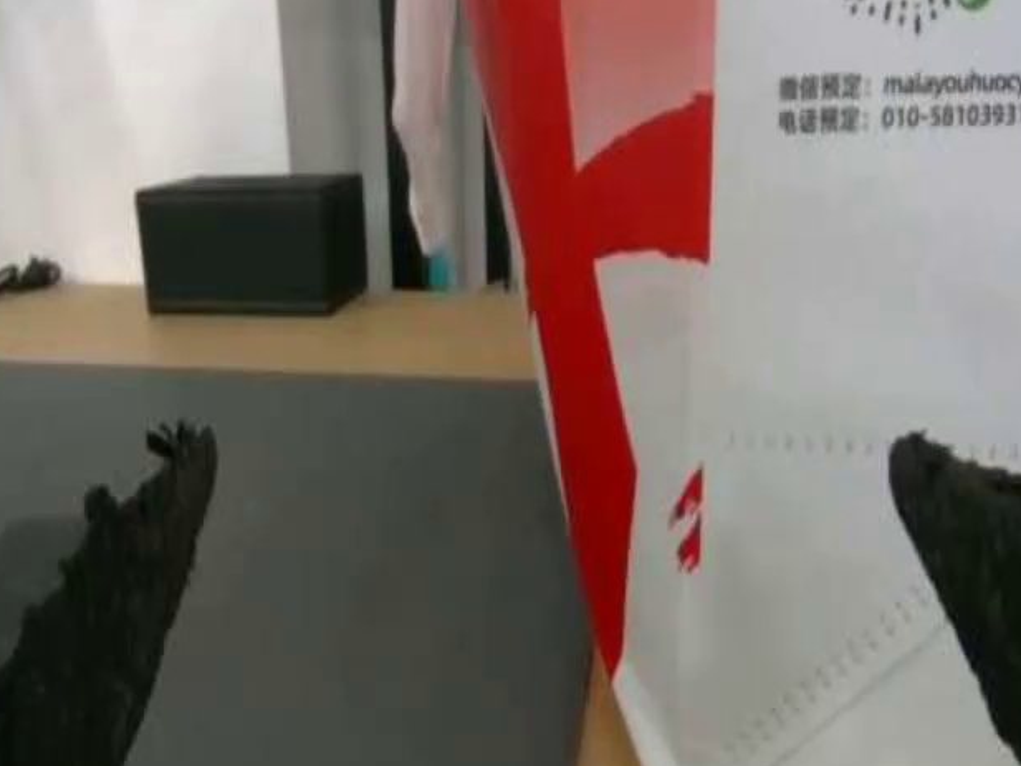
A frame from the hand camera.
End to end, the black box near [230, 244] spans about 0.22 meters.
